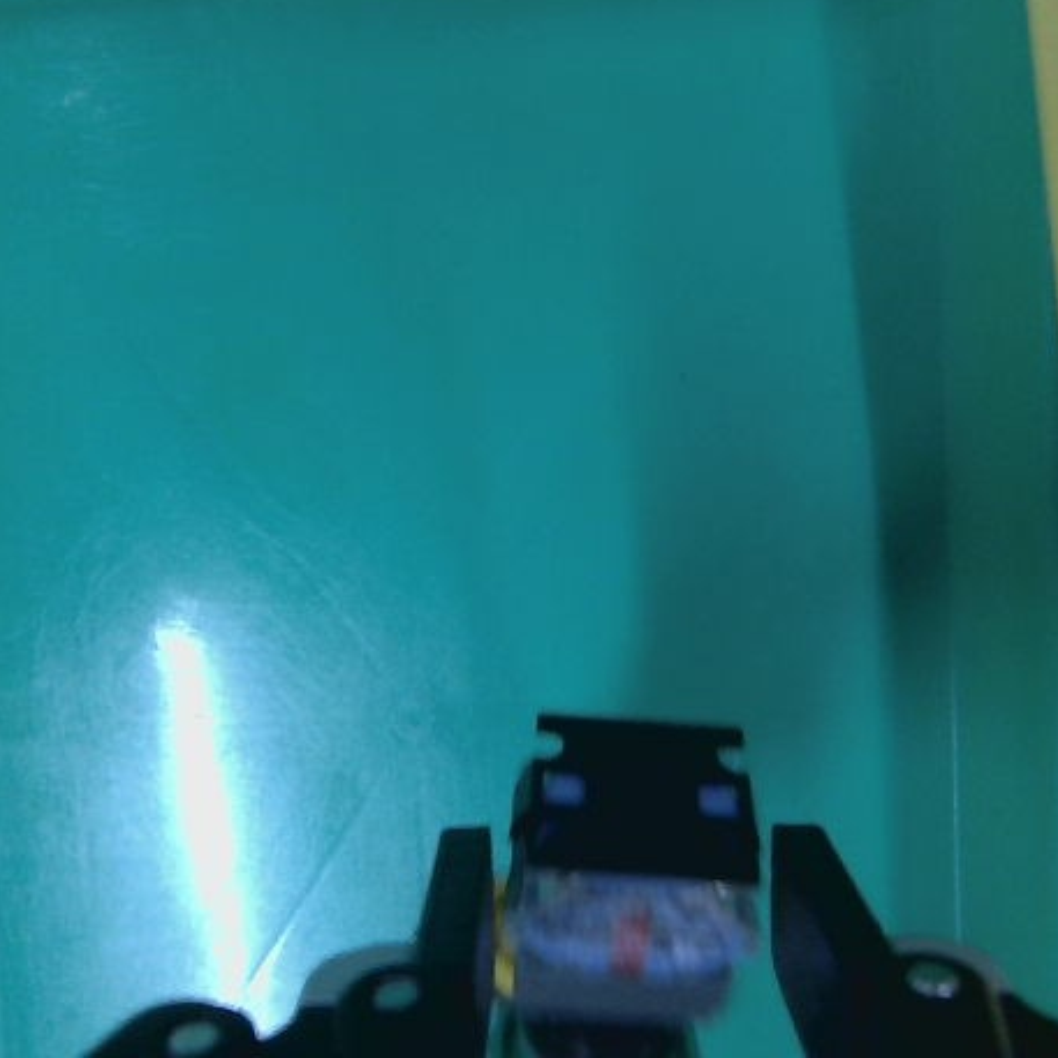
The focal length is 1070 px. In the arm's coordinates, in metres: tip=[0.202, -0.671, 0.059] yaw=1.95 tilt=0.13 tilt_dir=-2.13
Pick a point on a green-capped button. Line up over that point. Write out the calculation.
Green-capped button: pixel (628, 897)
Where the gripper would land: (632, 897)
Gap right in the image ≈ -0.001 m
Gap up in the image ≈ 0.009 m
Image right, in the arm's axes = (cos(yaw), sin(yaw)) = (cos(1.95), sin(1.95)) = (-0.370, 0.929)
Image up, in the arm's axes = (-sin(yaw), cos(yaw)) = (-0.929, -0.370)
Move = gap right * image right + gap up * image up = -0.001 * (-0.370, 0.929) + 0.009 * (-0.929, -0.370) = (-0.008, -0.004) m
New position = tip + move = (0.202, -0.671) + (-0.008, -0.004) = (0.194, -0.675) m
Length of the move = sqrt((-0.008)^2 + (-0.004)^2) = 0.009 m
Lined up before moving (within 0.02 m)? 0.009 < 0.02, so yes
